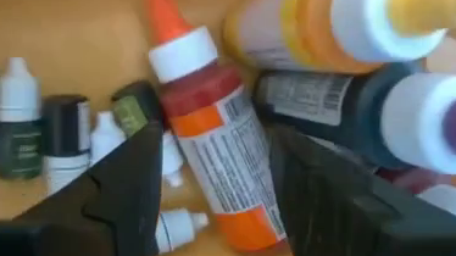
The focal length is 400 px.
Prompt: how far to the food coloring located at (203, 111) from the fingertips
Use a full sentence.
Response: The gap from the gripper tips to the food coloring located at (203, 111) is around 0.041 m.

